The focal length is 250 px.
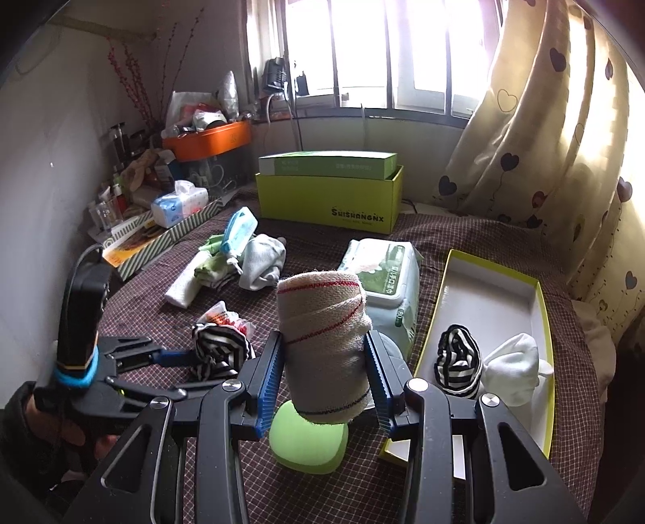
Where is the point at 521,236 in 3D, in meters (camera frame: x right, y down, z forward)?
(0.365, -0.069, 0.340)

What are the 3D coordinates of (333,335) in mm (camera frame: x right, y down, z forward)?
(5, 27, 106)

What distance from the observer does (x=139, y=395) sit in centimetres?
12.8

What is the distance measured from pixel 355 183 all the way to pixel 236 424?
1.268 ft

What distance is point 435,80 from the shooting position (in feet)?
1.380

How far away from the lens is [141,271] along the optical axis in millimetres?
424

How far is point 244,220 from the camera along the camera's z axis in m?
0.352

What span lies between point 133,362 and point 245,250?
20.9 cm

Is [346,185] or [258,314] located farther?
[346,185]

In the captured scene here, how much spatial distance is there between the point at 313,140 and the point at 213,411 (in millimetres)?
673

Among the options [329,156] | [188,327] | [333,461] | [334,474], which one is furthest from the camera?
[329,156]

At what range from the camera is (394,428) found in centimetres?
6.4

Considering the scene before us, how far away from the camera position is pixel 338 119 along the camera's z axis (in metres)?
0.545

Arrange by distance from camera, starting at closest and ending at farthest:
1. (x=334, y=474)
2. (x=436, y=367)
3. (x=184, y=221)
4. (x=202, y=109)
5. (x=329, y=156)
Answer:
(x=334, y=474) → (x=436, y=367) → (x=329, y=156) → (x=184, y=221) → (x=202, y=109)

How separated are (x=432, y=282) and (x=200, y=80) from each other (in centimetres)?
89.4

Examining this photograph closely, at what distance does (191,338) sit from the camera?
0.273 m

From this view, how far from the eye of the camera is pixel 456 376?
185 millimetres

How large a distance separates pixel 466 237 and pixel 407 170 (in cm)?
27.0

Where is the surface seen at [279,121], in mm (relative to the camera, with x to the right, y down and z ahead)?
(-122, -440, 611)

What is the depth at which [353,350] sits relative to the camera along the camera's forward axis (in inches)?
4.21

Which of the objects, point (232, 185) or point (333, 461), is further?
point (232, 185)

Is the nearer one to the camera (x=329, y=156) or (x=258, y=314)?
(x=258, y=314)

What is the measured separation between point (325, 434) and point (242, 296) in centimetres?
23.2
